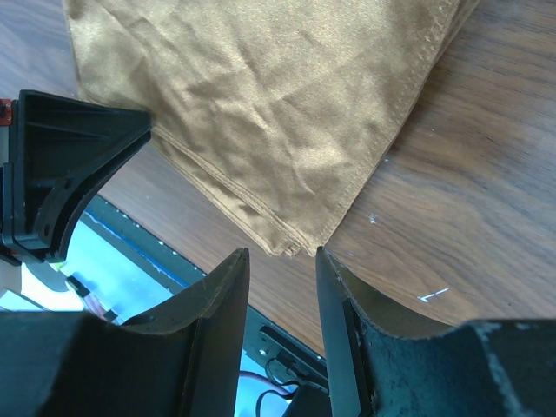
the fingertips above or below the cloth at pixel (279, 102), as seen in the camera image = below
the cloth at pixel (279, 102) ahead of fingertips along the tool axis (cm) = 8.8
